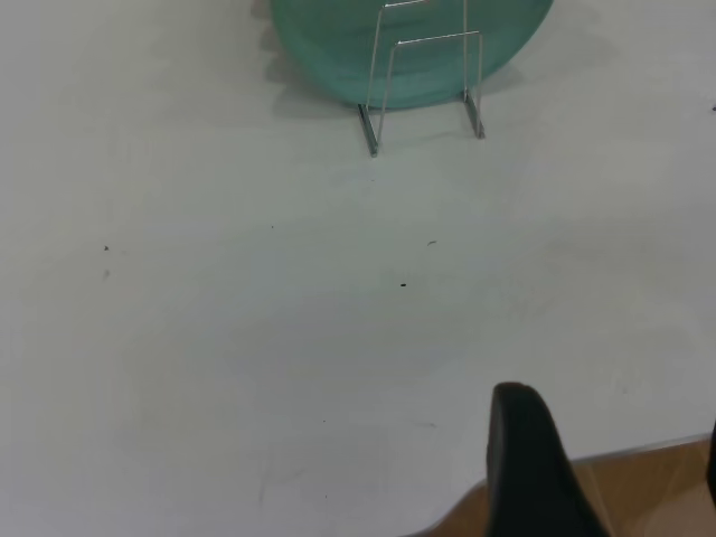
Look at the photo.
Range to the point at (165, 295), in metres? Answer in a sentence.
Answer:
It's about 0.48 meters away.
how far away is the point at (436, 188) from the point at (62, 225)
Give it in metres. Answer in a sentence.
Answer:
It's about 0.28 meters.
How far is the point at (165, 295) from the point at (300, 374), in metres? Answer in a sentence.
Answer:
I get 0.11 meters.
